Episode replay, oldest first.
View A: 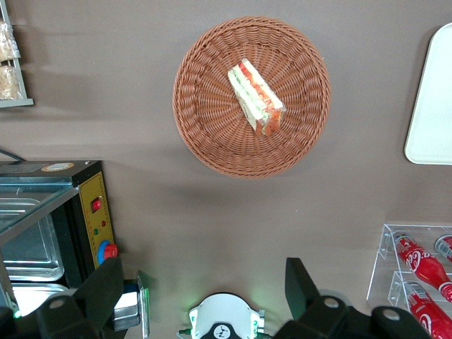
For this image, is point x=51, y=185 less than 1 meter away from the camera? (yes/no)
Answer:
Yes
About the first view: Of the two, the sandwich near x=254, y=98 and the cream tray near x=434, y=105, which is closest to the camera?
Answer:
The sandwich, by the look of it.
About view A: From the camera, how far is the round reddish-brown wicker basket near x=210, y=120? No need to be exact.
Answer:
Around 0.57 meters.
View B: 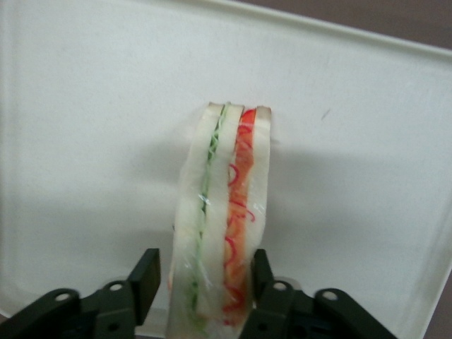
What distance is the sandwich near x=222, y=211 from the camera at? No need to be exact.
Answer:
The camera is 0.14 meters from the sandwich near x=222, y=211.
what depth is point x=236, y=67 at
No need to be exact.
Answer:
It's 0.19 meters away.
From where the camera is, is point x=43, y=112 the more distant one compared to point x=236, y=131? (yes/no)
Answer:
Yes
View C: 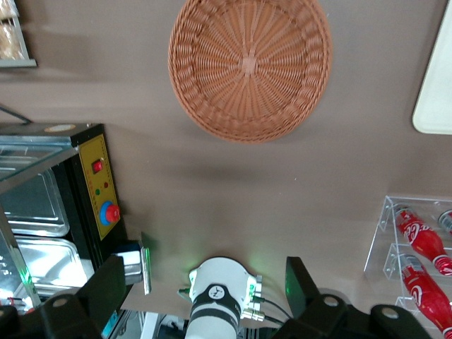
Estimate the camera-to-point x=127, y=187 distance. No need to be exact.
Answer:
The depth is 0.70 meters.
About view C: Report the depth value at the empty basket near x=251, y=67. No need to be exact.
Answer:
Roughly 0.53 meters from the viewpoint.
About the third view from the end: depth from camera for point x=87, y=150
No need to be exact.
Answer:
It's roughly 0.63 meters from the lens.
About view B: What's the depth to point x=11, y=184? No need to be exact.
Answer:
Roughly 0.21 meters from the viewpoint.
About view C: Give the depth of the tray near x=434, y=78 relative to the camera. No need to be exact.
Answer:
About 0.51 meters from the camera.
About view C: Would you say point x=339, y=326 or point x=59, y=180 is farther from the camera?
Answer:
Point x=59, y=180 is the farther one.
